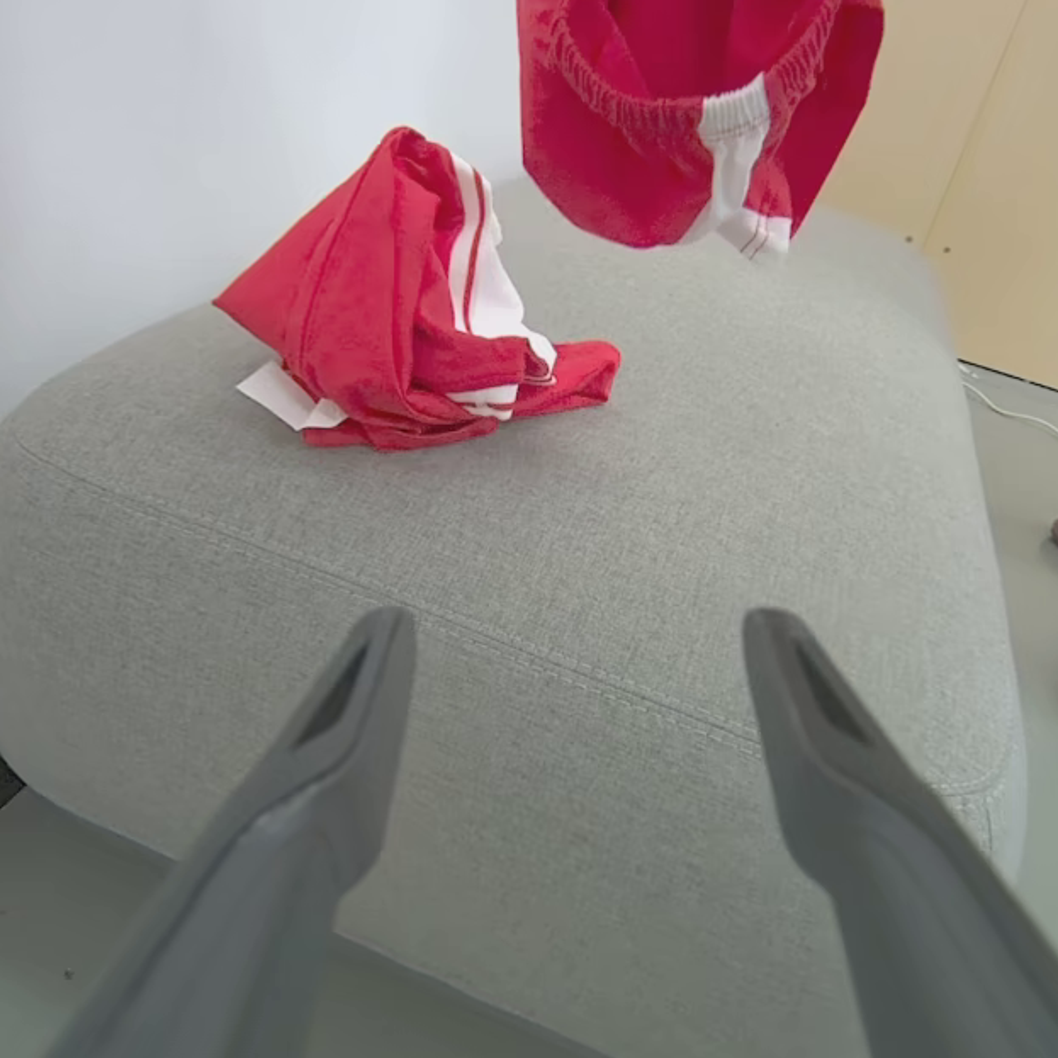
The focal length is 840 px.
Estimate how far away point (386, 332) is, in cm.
35.1
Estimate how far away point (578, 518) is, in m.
0.386
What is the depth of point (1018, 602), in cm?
107.4
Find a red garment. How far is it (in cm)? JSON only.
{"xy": [382, 303], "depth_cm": 35.4}
